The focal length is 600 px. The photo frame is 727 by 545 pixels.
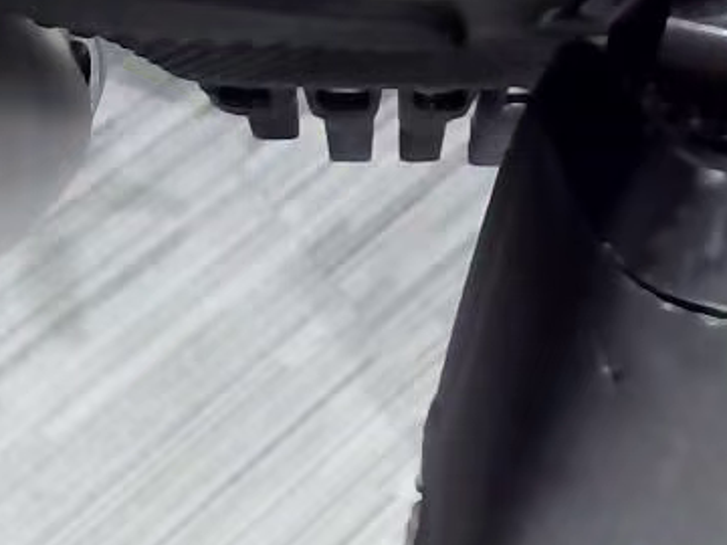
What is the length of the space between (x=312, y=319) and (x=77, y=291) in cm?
25.4

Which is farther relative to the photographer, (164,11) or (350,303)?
(350,303)

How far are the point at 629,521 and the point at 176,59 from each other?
2.87 inches

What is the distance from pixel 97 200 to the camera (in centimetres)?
63.3

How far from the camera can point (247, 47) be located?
71 millimetres

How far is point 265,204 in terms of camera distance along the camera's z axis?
0.678 metres

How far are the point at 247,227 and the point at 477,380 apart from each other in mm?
640

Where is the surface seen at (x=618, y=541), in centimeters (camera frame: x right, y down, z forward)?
(2.4, 2.5, 5.5)

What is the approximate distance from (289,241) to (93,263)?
203 mm

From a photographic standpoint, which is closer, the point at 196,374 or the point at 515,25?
the point at 515,25

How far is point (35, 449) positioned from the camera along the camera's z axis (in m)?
0.694

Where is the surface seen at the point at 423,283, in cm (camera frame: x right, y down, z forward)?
(7.8, 1.5, 77.6)

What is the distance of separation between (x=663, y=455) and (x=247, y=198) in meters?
0.646

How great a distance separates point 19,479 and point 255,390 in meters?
0.265

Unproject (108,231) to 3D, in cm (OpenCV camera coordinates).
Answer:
(-26.2, -4.3, 64.6)

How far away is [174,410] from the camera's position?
0.731 meters

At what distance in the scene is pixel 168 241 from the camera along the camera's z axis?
0.664m

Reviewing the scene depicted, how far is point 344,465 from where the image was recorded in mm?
843

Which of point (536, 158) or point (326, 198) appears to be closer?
point (536, 158)

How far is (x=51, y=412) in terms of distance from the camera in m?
0.687

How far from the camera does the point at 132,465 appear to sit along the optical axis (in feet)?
2.421
